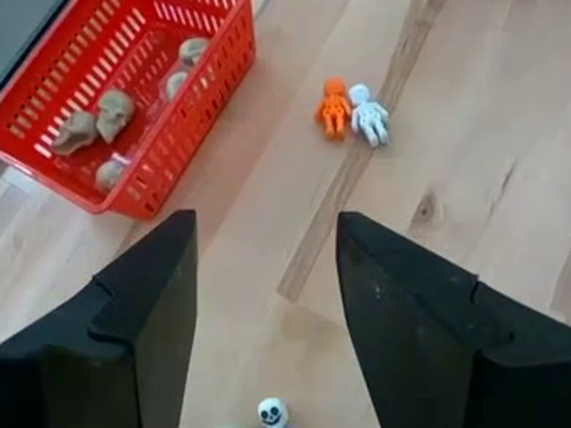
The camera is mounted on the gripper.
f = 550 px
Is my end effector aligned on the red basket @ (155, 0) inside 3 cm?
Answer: No
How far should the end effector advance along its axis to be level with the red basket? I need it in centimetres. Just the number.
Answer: 28.1
